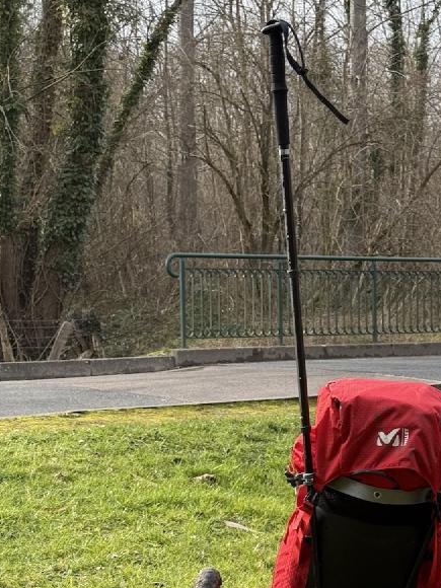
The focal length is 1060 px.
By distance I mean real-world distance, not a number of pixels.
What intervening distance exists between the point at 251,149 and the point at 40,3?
5.36 meters

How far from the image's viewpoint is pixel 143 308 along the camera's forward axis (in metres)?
23.9

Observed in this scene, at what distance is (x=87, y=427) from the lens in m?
8.23

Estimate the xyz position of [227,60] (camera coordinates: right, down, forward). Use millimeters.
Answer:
(158, -4926, 22623)

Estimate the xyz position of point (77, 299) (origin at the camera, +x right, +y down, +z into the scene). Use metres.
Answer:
(-3.10, 0.13, 23.36)

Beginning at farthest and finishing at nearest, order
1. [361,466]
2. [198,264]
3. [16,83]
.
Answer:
[16,83]
[198,264]
[361,466]

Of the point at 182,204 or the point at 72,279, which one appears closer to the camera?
the point at 72,279

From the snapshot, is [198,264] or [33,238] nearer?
[198,264]

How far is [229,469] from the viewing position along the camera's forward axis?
7.24 meters

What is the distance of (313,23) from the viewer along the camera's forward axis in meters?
24.0

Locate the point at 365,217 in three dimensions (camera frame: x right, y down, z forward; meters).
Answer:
(3.26, -1.72, 23.80)

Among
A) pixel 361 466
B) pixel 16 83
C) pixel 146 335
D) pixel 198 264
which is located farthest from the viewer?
pixel 146 335

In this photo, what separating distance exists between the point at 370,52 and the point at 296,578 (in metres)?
23.3

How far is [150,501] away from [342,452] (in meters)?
3.27

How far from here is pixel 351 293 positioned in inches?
651

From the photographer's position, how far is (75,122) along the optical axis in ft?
63.1

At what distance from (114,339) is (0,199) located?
4455 mm

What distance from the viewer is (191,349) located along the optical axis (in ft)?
47.7

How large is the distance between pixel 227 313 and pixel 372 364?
245 cm

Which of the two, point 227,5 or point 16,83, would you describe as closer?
point 16,83

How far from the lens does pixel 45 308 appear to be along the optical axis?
19.9 meters

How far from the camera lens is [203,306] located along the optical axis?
1528 centimetres

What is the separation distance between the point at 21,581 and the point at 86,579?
300 mm
